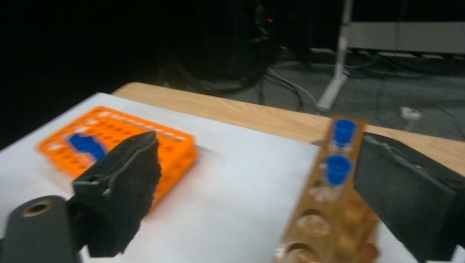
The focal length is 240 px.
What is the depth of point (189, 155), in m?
0.338
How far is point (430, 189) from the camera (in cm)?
6.1
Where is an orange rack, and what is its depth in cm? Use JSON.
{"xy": [105, 123], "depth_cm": 39.7}
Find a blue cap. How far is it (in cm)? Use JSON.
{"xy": [338, 162], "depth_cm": 16.1}
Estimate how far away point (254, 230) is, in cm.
26.3
